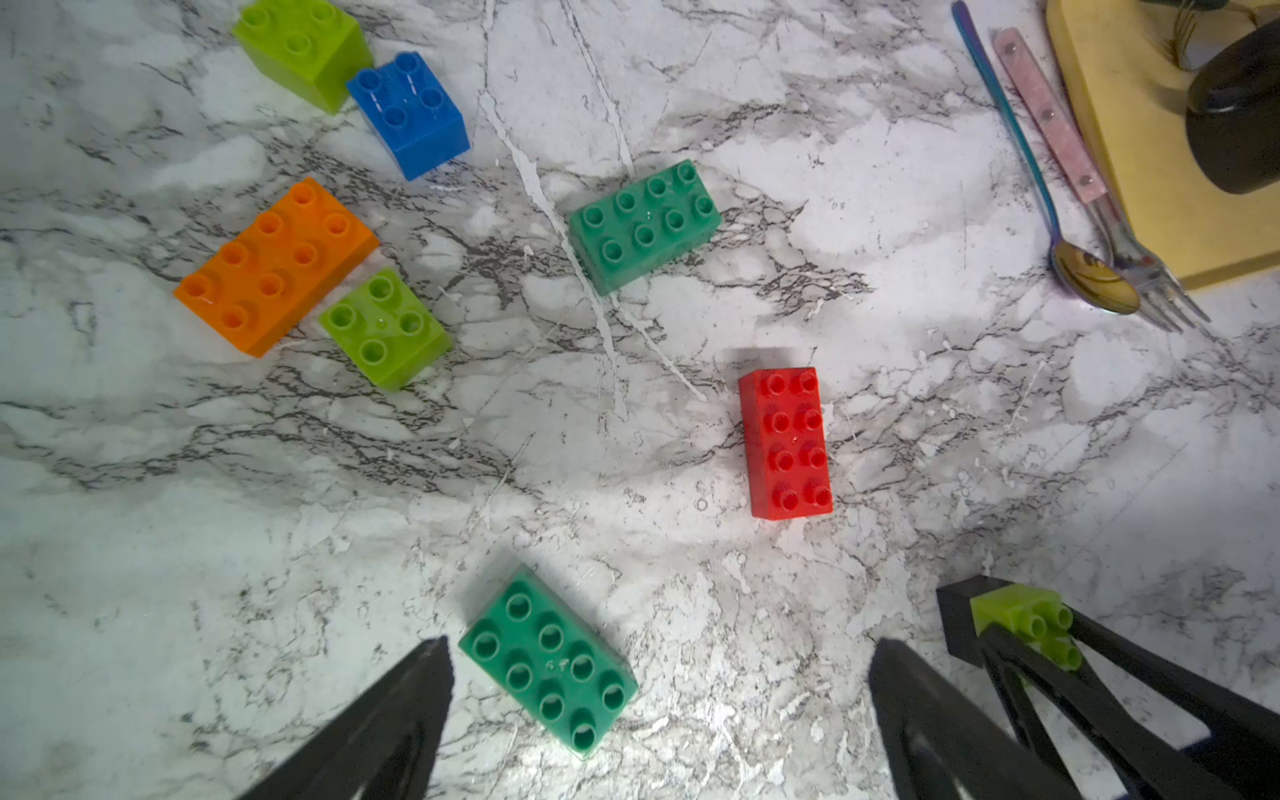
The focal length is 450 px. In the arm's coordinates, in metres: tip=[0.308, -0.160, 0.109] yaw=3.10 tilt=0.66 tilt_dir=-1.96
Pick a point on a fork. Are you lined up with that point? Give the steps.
Fork: at (1151, 278)
Where the gripper would land if lowered vertically: (595, 569)
Offset right in the picture: about 0.348 m
Offset up in the picture: about 0.152 m
Picture right, in the arm's axes = (cos(yaw), sin(yaw)) = (cos(3.10), sin(3.10)) = (-0.999, 0.042)
Picture up, in the arm's axes = (-sin(yaw), cos(yaw)) = (-0.042, -0.999)
Move = offset right * picture right + offset up * picture up = 0.348 * (-0.999, 0.042) + 0.152 * (-0.042, -0.999) = (-0.354, -0.137) m
Target = tip + move = (0.308, -0.160) + (-0.354, -0.137) = (-0.046, -0.297) m
Distance to move = sqrt((-0.354)^2 + (-0.137)^2) = 0.380 m
Lined up (within 0.02 m)? 0.380 >= 0.02, so no
